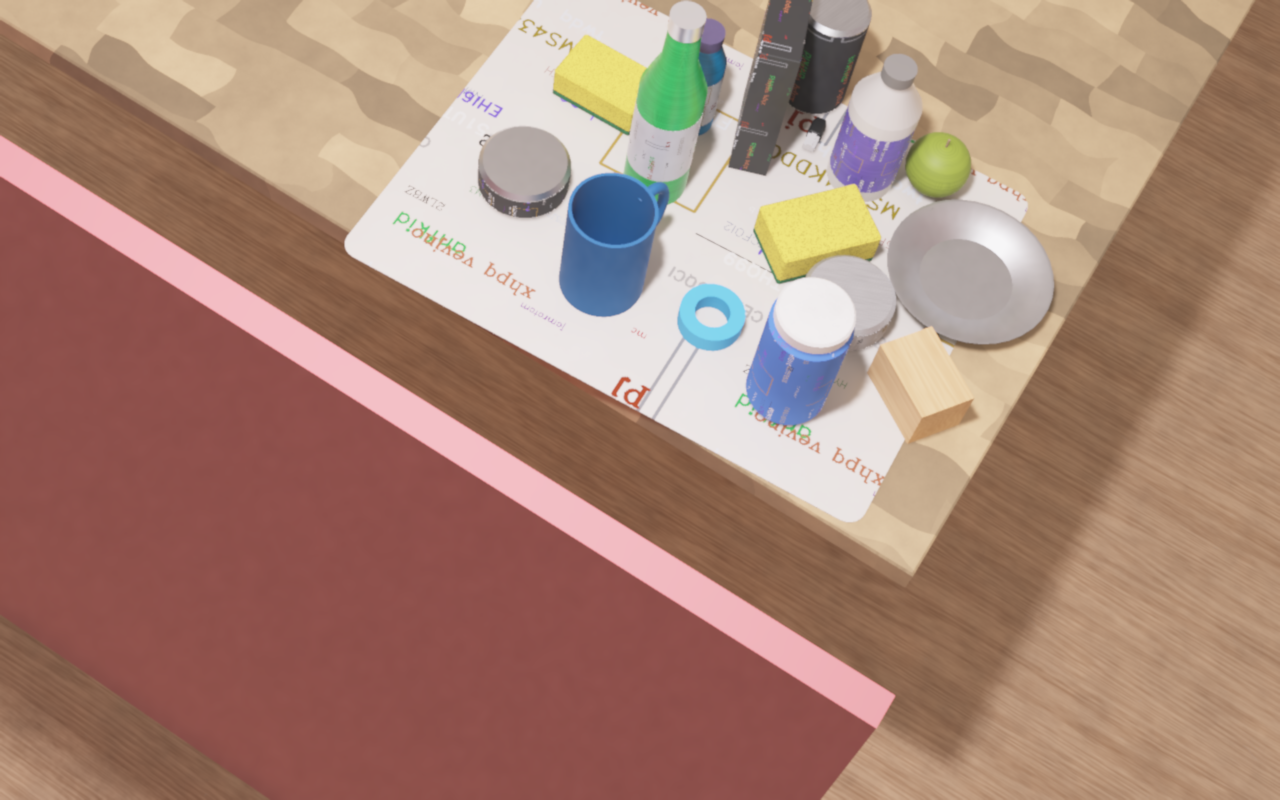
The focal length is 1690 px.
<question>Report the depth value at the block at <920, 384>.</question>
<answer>Approximately 1.45 m.</answer>
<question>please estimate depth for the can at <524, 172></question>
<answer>Approximately 1.53 m.</answer>
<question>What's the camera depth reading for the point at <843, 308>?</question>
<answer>Approximately 1.38 m.</answer>
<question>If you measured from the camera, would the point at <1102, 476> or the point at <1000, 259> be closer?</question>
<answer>The point at <1000, 259>.</answer>
